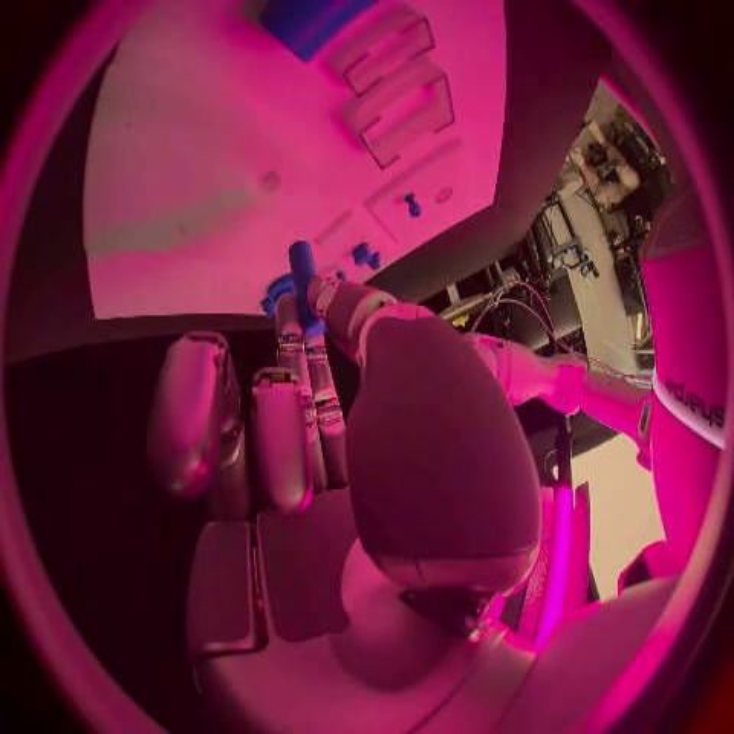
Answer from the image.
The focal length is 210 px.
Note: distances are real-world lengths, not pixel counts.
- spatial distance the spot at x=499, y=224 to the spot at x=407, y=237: 234 mm.
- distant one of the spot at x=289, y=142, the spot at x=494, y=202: The spot at x=494, y=202.
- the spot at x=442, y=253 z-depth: 384 mm.
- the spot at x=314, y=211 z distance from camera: 175 mm.
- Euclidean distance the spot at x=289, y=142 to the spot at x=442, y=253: 361 mm.
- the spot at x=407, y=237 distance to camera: 282 mm.
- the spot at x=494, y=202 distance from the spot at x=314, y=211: 290 mm.
